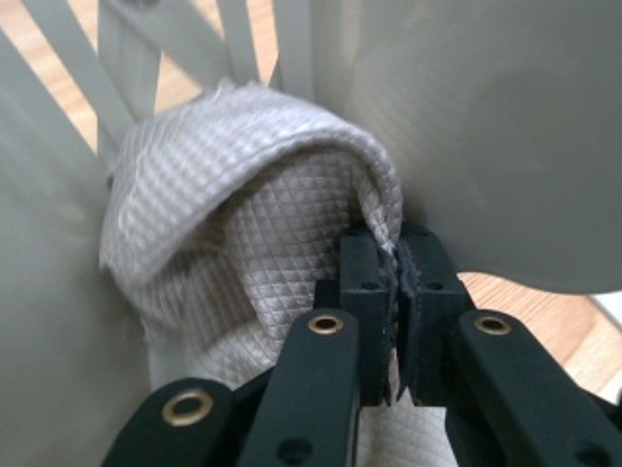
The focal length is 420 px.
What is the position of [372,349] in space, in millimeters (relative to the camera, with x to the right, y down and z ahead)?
(12, 22, 79)

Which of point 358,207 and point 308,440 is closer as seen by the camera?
point 308,440

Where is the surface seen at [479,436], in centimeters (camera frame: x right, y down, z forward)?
(2.7, 3.2, 6.4)

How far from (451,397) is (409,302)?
0.02 metres

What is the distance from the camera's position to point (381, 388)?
8.1 centimetres

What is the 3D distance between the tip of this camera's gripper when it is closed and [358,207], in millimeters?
18

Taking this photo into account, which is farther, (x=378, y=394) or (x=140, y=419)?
(x=378, y=394)

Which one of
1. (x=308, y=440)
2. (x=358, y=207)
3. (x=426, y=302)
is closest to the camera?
(x=308, y=440)

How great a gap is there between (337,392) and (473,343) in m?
0.02

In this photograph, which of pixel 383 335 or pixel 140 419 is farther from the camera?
pixel 383 335

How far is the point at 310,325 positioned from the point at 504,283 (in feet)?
0.37

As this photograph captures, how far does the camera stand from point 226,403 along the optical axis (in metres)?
0.06

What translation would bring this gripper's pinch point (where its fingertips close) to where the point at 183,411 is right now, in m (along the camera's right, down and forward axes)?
(-0.037, 0.018, -0.051)

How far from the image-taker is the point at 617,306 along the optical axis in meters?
0.15

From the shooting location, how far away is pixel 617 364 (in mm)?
140

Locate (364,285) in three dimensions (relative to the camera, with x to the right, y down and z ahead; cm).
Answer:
(1.0, 1.0, 8.0)

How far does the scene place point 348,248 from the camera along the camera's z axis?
0.09m

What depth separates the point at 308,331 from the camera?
0.07 m

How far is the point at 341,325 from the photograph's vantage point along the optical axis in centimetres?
7.1

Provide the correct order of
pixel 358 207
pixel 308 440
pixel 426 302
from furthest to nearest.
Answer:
pixel 358 207 > pixel 426 302 > pixel 308 440

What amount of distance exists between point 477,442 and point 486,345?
0.051 feet

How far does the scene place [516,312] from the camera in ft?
0.50

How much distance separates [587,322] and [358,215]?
10.8cm

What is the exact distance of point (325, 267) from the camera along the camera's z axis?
102mm

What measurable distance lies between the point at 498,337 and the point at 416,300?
0.053 ft
